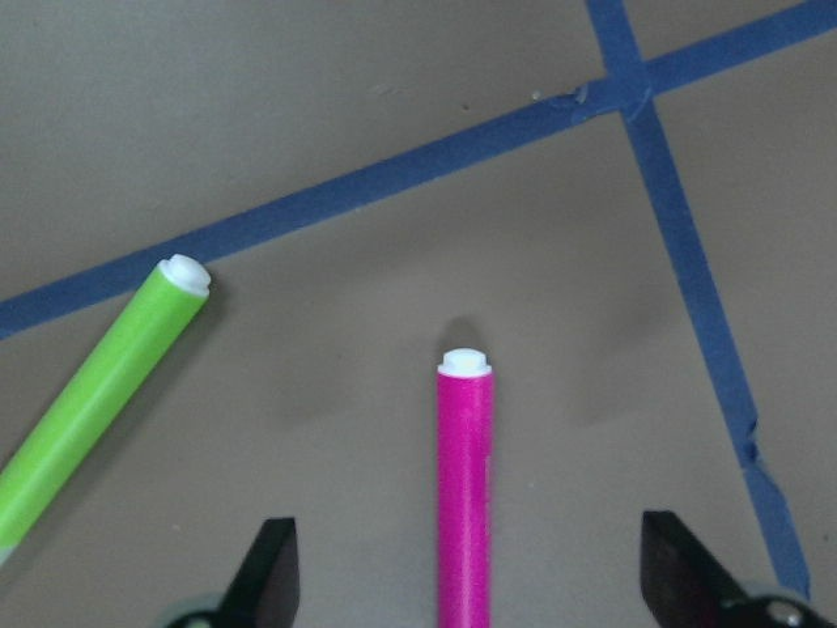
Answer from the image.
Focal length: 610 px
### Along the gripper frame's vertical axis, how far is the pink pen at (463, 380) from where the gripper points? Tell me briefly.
Move 1.5 inches up.

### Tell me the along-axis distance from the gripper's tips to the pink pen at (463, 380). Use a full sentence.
Ignoring sideways offset, the pink pen at (463, 380) is ahead of the fingertips along the gripper's pointing direction by 1 centimeter.

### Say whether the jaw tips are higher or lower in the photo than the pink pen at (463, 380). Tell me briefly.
In the photo, the jaw tips appear lower than the pink pen at (463, 380).

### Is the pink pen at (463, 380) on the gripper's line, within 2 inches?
Yes

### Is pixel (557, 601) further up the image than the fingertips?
No.

